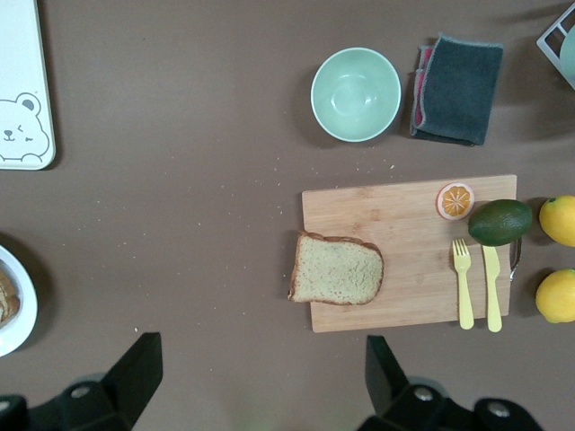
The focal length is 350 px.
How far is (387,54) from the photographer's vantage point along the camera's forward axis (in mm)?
501

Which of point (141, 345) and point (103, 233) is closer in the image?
point (141, 345)

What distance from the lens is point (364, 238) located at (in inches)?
21.57

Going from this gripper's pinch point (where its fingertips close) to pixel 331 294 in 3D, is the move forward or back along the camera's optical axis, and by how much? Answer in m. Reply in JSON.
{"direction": "forward", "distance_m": 0.384}

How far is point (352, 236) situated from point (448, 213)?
0.15m

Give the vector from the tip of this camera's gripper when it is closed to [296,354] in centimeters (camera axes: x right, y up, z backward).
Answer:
(2.2, -18.1, -44.3)

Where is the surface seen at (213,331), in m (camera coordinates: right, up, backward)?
(-0.131, -0.198, -0.596)

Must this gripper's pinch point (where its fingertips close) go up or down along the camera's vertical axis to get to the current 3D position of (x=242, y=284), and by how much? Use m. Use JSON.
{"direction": "down", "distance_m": 0.052}

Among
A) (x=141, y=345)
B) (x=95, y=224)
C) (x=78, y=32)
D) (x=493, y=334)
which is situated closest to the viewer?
(x=141, y=345)

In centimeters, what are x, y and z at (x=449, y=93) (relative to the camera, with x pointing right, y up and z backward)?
(22.8, 17.6, -49.3)

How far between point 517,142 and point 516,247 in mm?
168

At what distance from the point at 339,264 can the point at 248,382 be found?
0.917 ft

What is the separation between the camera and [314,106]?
1.566 feet

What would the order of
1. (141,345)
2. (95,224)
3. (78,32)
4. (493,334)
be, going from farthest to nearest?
(493,334) → (95,224) → (78,32) → (141,345)

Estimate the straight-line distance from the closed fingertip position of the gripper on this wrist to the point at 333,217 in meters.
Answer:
0.39

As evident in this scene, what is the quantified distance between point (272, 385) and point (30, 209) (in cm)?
49.9

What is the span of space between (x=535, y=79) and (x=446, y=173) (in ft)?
0.60

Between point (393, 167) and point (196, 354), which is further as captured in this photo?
point (196, 354)

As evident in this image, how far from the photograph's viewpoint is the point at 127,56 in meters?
0.50

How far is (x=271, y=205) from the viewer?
549mm

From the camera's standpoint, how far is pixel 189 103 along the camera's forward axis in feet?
1.69

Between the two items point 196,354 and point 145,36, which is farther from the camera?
point 196,354

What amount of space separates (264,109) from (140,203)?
0.797 ft

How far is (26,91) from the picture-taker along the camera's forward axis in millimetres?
504

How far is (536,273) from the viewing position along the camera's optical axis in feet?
1.88

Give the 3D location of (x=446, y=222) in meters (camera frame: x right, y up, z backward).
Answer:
(0.246, -0.008, -0.541)

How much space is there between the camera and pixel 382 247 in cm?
55.1
